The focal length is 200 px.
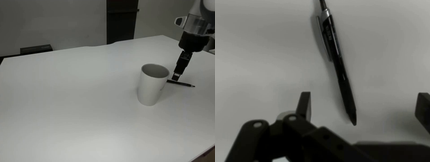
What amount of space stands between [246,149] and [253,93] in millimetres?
141

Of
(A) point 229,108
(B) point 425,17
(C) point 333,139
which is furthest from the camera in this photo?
(A) point 229,108

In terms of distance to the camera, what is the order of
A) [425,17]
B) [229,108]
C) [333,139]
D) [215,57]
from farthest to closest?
[229,108] > [215,57] > [425,17] > [333,139]

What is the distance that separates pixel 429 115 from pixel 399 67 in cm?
7.9

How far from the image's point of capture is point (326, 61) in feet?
0.680

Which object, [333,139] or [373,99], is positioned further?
[373,99]

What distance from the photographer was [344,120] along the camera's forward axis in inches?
9.19

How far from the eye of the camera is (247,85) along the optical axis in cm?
22.1

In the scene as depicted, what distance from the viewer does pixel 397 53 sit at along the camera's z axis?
201mm

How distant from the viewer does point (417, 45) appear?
0.197m

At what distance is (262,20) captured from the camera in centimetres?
19.3

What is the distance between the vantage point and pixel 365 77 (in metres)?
0.212

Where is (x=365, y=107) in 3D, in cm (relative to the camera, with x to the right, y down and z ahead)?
(5.0, 3.1, 22.6)

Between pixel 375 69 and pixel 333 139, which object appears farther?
pixel 375 69

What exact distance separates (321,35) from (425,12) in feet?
0.335

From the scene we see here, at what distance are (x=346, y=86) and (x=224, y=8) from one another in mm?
143

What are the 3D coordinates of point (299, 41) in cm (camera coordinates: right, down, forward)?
(-2.3, -4.1, 20.0)

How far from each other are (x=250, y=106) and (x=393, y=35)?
0.176 metres

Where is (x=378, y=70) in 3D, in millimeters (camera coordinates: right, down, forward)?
(61, -11, 209)

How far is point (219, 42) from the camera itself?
0.667 ft

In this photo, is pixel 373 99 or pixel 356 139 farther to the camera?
pixel 356 139

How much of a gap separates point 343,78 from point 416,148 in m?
0.121

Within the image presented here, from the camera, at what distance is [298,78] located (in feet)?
0.706
